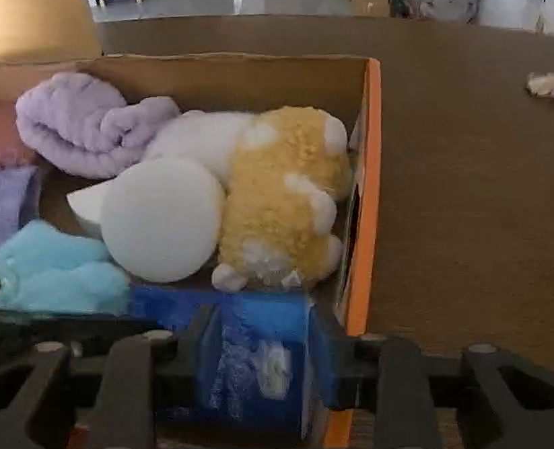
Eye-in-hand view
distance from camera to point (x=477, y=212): 11.0 in
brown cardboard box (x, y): (x=373, y=183)
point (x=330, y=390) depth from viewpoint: 3.8 in
